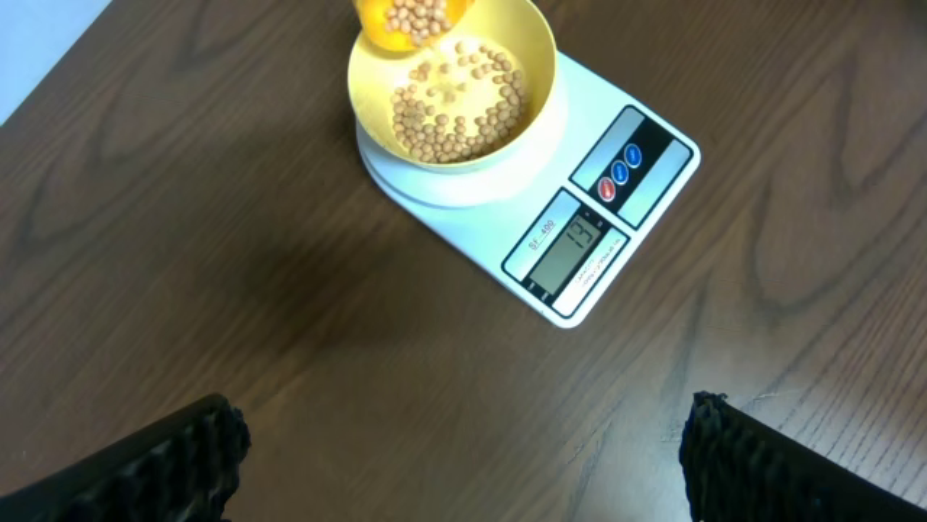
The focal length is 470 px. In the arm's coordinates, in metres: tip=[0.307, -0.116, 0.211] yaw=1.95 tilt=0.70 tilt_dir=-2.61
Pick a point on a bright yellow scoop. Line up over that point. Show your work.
Bright yellow scoop: pixel (394, 41)
Spot straight below the gripper: (506, 392)
Offset right in the picture ≈ -0.056 m
Offset up in the picture ≈ 0.191 m
Picture right, in the arm's axes = (cos(yaw), sin(yaw)) = (cos(1.95), sin(1.95)) = (-0.370, 0.929)
Picture up, in the arm's axes = (-sin(yaw), cos(yaw)) = (-0.929, -0.370)
Move = offset right × picture right + offset up × picture up = -0.056 × (-0.370, 0.929) + 0.191 × (-0.929, -0.370) = (-0.157, -0.123) m
Target = tip + move = (0.307, -0.116) + (-0.157, -0.123) = (0.150, -0.239) m
Length of the move = √((-0.157)² + (-0.123)²) = 0.199 m
Lined up already (within 0.02 m)? 0.199 ≥ 0.02, so no
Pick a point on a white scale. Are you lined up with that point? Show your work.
White scale: pixel (548, 216)
Spot straight below the gripper: (506, 392)
Offset right in the picture ≈ 0.029 m
Offset up in the picture ≈ 0.111 m
Picture right, in the arm's axes = (cos(yaw), sin(yaw)) = (cos(1.95), sin(1.95)) = (-0.370, 0.929)
Picture up, in the arm's axes = (-sin(yaw), cos(yaw)) = (-0.929, -0.370)
Move = offset right × picture right + offset up × picture up = 0.029 × (-0.370, 0.929) + 0.111 × (-0.929, -0.370) = (-0.114, -0.014) m
Target = tip + move = (0.307, -0.116) + (-0.114, -0.014) = (0.193, -0.130) m
Length of the move = √((-0.114)² + (-0.014)²) = 0.115 m
Lined up (within 0.02 m)? 0.115 ≥ 0.02, so no
